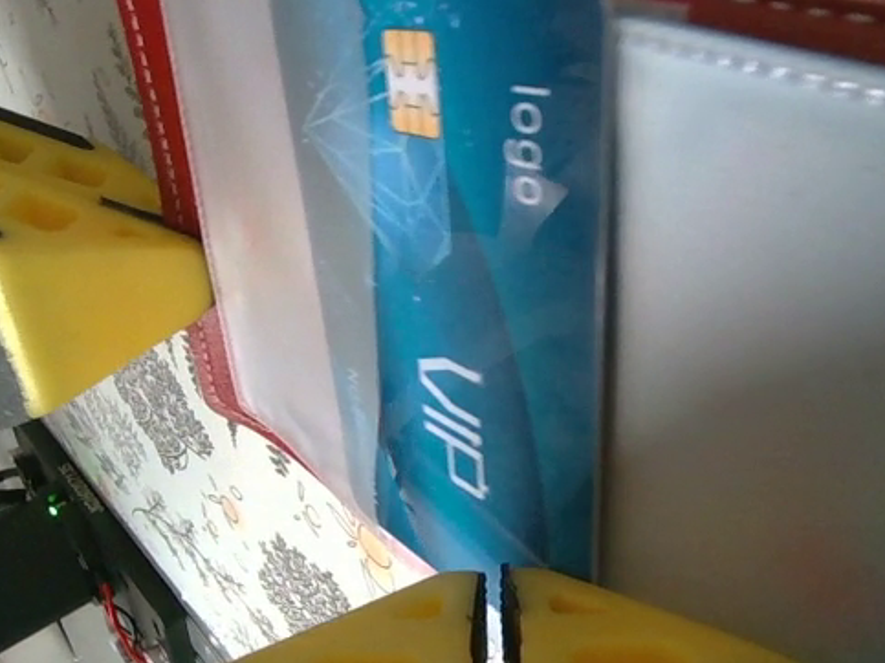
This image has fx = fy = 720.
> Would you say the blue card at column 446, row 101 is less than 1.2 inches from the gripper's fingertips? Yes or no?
No.
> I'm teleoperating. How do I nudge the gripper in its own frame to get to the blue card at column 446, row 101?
0.2 inches to the left; 2.4 inches up; 0.3 inches forward.
